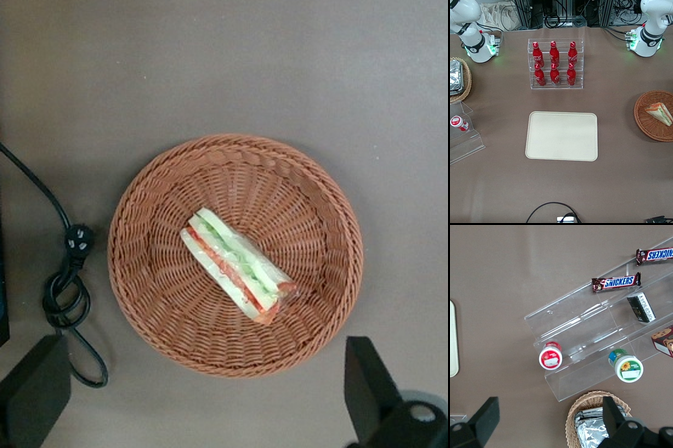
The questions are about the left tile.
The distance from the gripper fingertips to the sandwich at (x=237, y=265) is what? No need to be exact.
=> roughly 0.34 metres
